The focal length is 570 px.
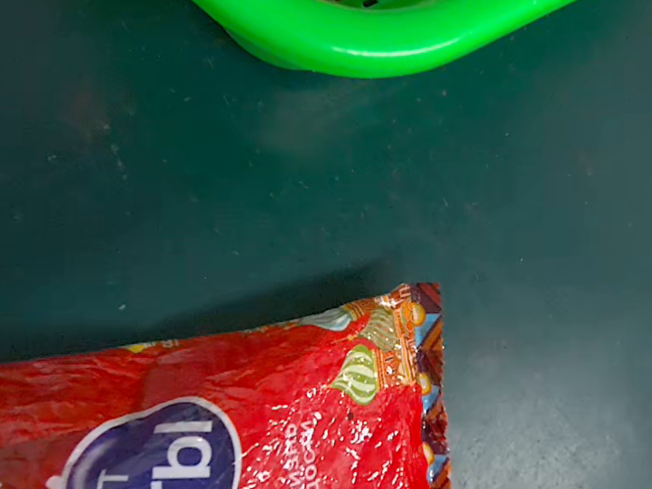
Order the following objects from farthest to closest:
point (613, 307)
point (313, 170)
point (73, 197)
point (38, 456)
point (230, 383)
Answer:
point (613, 307) > point (313, 170) > point (73, 197) > point (230, 383) > point (38, 456)

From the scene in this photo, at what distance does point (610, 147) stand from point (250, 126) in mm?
185

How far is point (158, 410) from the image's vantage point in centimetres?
18.9

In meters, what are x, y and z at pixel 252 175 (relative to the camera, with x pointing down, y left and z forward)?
(-0.025, 0.027, 0.247)

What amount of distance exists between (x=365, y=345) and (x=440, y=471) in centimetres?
5.9

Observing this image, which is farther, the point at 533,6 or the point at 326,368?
the point at 326,368

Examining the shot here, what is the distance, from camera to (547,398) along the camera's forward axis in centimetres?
26.3

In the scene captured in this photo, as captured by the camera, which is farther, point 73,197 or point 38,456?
point 73,197

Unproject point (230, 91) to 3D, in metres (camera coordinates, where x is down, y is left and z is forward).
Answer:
(-0.056, 0.035, 0.250)

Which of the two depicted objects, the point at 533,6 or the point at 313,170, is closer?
the point at 533,6

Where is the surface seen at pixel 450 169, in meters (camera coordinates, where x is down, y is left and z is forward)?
(-0.032, -0.060, 0.268)

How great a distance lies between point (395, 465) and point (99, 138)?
0.158m

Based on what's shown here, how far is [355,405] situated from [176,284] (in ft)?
0.269

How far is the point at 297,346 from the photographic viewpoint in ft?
0.682

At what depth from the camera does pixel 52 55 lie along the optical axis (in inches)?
9.32

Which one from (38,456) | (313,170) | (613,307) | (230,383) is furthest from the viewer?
(613,307)

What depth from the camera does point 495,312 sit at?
263mm

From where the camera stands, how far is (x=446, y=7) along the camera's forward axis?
0.563ft

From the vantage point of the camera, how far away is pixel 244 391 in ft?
0.639

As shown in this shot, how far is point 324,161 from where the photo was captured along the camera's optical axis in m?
0.255

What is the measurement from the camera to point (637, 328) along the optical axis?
28.1 cm

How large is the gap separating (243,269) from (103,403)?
72 mm

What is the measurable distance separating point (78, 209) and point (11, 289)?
1.34 inches
